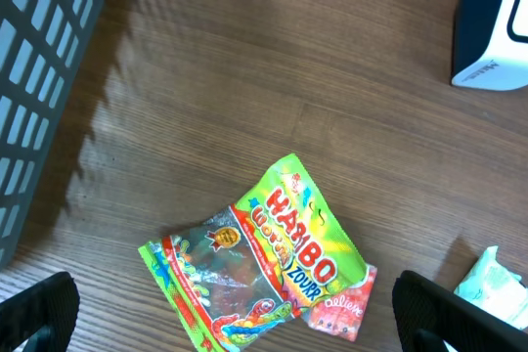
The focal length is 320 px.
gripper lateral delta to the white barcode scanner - 249 mm to the right.
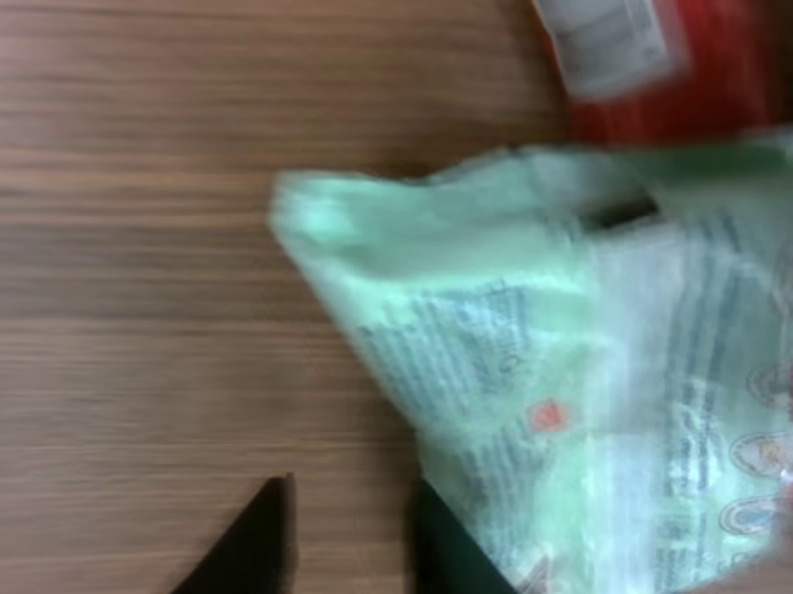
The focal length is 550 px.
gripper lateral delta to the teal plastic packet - 38 mm to the right.
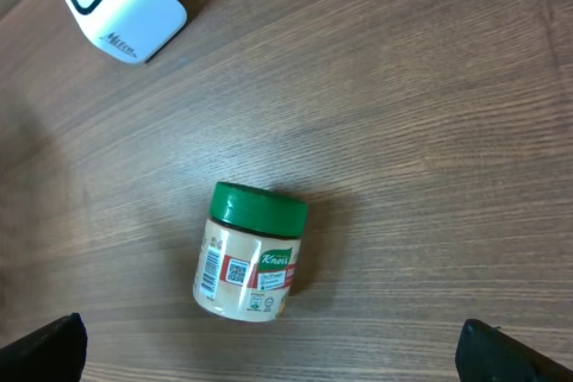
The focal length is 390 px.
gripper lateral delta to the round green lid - 9 mm to the left.
